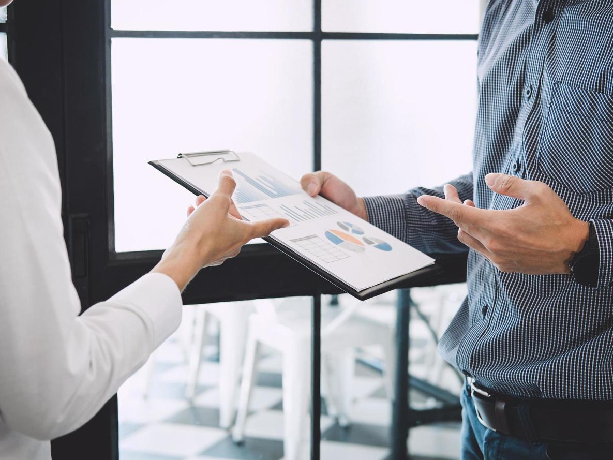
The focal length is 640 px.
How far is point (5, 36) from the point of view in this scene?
44.8 inches

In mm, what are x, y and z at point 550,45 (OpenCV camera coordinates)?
(417, -316, 1090)

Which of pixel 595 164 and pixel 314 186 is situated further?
pixel 314 186

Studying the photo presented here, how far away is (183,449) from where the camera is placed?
141 centimetres

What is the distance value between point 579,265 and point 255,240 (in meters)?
0.66

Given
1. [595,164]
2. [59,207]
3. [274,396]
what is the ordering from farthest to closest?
[274,396] > [595,164] > [59,207]

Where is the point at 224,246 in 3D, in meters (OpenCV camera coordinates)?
(-0.11, 0.02, 0.88)

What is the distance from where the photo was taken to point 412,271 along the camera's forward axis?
3.41 feet

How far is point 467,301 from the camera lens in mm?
1259

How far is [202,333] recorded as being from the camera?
1367 mm

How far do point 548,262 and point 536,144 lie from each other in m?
0.24

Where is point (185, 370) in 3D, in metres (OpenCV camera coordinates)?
(-0.26, 0.31, 1.41)

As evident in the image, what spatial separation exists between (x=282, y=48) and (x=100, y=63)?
37 cm

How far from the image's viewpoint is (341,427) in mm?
1520

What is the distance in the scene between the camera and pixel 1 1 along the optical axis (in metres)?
0.73

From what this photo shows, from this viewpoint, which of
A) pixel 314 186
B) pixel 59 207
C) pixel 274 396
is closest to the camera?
pixel 59 207

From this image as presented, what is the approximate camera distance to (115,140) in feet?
4.11

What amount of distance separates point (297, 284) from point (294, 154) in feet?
0.93

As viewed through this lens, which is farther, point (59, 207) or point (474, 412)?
point (474, 412)

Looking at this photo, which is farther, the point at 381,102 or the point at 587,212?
the point at 381,102

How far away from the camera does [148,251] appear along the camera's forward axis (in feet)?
4.25

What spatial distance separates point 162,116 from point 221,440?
716 mm

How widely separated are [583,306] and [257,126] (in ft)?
2.40
